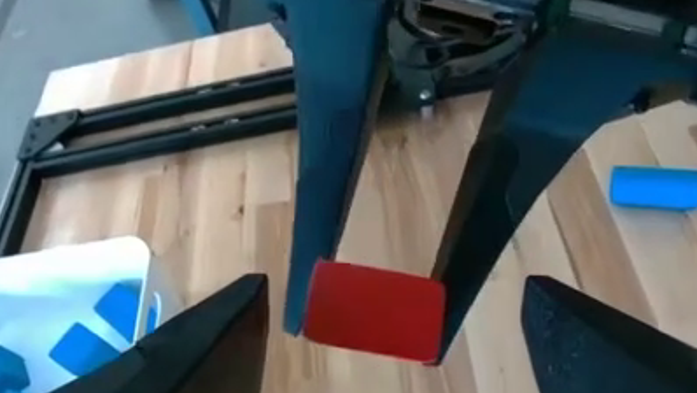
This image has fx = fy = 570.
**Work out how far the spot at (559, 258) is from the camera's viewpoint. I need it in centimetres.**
43.0 centimetres

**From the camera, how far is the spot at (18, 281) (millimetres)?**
462 millimetres

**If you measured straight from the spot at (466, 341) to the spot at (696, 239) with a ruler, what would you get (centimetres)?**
18.8 centimetres

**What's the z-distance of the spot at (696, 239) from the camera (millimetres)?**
416 millimetres

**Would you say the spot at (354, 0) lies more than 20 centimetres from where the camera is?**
no

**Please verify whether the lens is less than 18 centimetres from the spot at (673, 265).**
no

